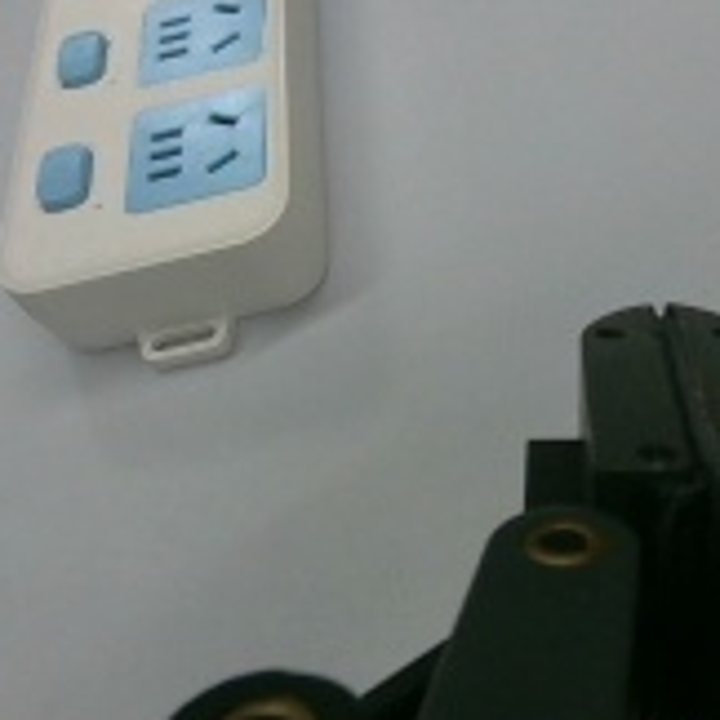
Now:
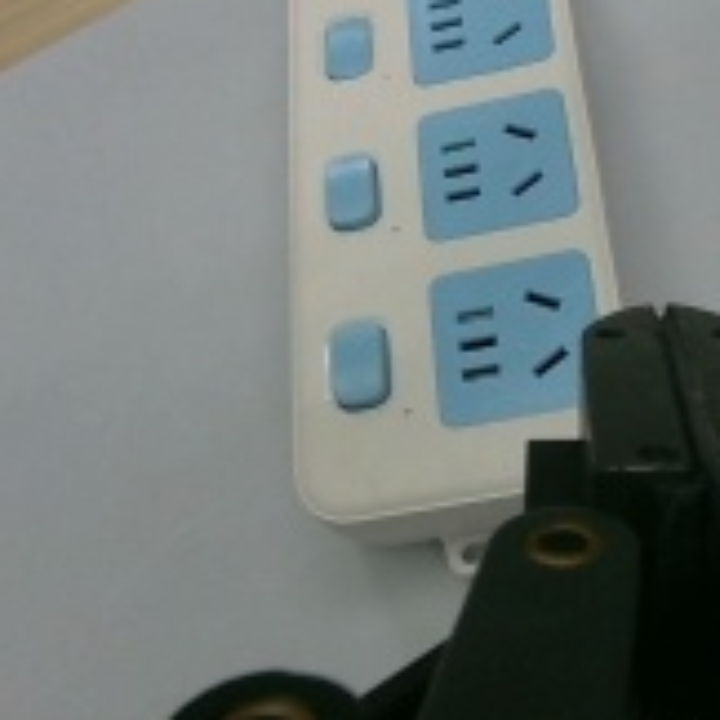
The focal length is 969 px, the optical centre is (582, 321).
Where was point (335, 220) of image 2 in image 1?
[64, 78]
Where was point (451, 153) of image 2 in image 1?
[168, 27]
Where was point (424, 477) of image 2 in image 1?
[103, 252]
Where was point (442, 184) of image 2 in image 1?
[156, 48]
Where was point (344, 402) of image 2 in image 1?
[47, 205]
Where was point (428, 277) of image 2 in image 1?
[133, 112]
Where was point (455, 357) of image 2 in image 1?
[145, 165]
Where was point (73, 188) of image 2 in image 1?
out of view
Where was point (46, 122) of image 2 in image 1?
out of view
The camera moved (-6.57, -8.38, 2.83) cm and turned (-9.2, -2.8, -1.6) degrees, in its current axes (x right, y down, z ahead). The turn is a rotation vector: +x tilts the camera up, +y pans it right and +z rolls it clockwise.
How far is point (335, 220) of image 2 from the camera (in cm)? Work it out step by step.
In image 1: (64, 78)
Lens distortion: small
Corrected for the turn = (64, 78) rotated by (9.2, 2.8, 1.6) degrees = (106, -102)
Shift in y = -102 - 220 = -322 px
Pixels from centre = -102 - 321 = -423 px
Depth = (focal length * move down - pixels from centre * move ahead) / shift = (969 * (-8.38) - (-423) * 2.83) / (-322) = (-8120.22 - (-1197.09)) / (-322) = -6923.13 / (-322) = 21.5 cm
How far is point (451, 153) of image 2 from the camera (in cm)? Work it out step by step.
In image 1: (168, 27)
Lens distortion: small
Corrected for the turn = (168, 27) rotated by (9.2, 2.8, 1.6) degrees = (209, -157)
Shift in y = -157 - 153 = -310 px
Pixels from centre = -157 - 321 = -478 px
Depth = (focal length * move down - pixels from centre * move ahead) / shift = (969 * (-8.38) - (-478) * 2.83) / (-310) = (-8120.22 - (-1352.74)) / (-310) = -6767.48 / (-310) = 21.8 cm
